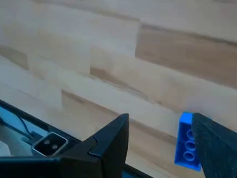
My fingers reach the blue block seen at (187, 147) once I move 0.04m right, 0.08m down and 0.07m forward.
